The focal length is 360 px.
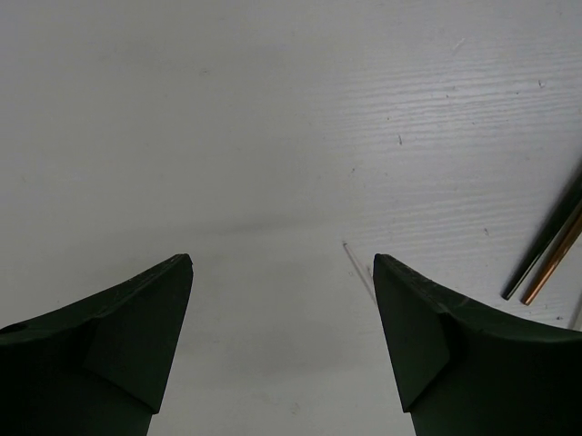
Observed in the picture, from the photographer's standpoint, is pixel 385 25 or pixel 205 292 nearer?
pixel 385 25

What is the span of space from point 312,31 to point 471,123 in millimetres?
115

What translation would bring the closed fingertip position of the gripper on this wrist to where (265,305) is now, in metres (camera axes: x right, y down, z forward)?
(-0.014, 0.041, 0.098)

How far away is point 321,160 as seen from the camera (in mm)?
232

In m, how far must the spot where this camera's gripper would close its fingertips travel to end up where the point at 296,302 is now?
0.103

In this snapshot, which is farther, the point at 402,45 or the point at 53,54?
the point at 53,54

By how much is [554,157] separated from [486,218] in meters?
0.054

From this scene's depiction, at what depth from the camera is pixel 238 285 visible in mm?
248

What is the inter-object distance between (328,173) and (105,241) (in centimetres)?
16.7

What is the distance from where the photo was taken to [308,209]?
0.236m

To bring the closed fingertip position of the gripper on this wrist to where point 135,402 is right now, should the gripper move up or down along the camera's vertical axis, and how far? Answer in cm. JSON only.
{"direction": "down", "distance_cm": 3.3}

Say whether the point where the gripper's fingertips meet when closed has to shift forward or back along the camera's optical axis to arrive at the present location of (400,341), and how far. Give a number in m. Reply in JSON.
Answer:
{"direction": "back", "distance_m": 0.039}

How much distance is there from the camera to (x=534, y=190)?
220 mm

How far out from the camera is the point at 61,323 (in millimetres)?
77

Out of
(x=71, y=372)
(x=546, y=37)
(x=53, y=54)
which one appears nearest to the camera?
(x=71, y=372)

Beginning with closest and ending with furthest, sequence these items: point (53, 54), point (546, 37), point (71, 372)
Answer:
point (71, 372) < point (546, 37) < point (53, 54)

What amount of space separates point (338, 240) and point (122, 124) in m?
0.168

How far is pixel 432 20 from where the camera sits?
215mm

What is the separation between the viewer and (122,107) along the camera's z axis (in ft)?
0.794

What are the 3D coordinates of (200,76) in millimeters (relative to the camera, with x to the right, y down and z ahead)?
(-62, -97, 234)

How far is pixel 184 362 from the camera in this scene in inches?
10.18

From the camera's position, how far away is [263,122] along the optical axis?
0.233m

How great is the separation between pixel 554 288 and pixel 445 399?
0.197 meters

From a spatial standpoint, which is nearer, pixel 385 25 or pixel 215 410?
pixel 385 25

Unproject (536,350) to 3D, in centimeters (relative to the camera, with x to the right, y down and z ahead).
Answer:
(3.3, 1.8, 4.9)

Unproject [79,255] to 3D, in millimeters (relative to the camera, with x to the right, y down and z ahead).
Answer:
(-156, 24, 258)

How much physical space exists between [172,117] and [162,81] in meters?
0.025
